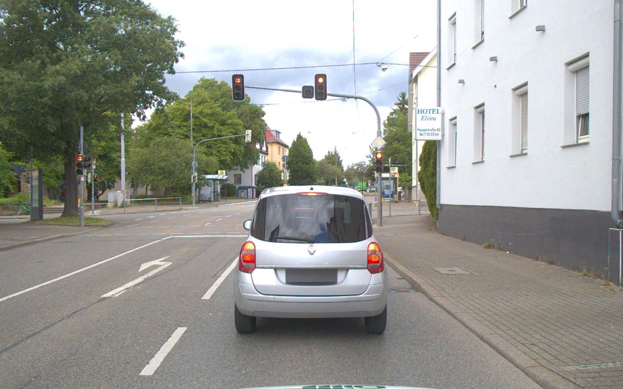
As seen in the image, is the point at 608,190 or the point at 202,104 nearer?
the point at 608,190

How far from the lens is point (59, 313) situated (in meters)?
6.57

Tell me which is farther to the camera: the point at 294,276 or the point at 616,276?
the point at 616,276

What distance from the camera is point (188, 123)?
6273cm

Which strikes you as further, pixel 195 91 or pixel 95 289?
pixel 195 91

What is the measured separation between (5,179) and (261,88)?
3228 centimetres

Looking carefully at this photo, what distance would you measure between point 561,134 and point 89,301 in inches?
329

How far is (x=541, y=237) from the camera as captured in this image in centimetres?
1038

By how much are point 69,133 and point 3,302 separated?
20048mm

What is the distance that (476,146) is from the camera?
46.0ft

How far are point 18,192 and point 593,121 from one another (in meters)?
53.6

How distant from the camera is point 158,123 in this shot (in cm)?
6240

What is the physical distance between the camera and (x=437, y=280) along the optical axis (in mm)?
8495

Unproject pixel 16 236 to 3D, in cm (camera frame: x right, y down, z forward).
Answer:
(-1028, 147, 1794)

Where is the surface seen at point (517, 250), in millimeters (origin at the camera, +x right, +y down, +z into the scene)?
(4394, 1241, 11485)

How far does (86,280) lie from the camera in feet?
30.2

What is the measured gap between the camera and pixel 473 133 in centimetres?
1413

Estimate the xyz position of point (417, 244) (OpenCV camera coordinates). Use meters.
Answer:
(2.70, 1.34, 13.98)

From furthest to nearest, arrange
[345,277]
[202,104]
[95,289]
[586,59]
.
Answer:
[202,104] → [586,59] → [95,289] → [345,277]

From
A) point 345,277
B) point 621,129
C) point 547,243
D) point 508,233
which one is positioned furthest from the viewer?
point 508,233

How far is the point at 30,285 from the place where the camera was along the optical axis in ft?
29.0

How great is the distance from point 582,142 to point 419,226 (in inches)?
481

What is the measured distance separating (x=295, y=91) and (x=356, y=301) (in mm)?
17763
